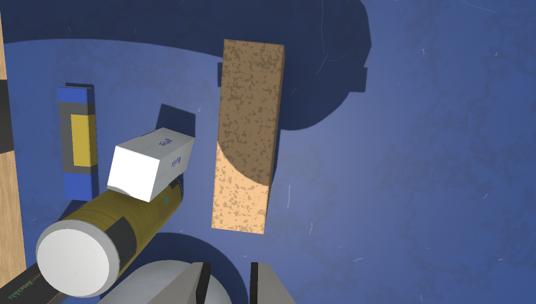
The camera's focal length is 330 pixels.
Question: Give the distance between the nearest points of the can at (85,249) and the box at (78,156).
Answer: about 34 millimetres

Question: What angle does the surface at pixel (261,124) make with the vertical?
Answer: about 90 degrees

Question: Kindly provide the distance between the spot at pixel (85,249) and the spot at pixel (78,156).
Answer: about 146 millimetres

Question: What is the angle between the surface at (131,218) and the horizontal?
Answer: about 90 degrees

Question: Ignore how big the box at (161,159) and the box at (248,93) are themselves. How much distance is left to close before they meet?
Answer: about 41 millimetres

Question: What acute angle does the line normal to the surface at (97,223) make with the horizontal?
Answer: about 1 degree

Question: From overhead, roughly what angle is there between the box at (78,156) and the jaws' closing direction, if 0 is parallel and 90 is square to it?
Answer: about 87 degrees

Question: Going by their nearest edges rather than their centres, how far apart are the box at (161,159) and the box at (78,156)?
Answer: about 58 millimetres

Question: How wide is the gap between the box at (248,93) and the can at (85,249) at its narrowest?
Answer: about 51 millimetres

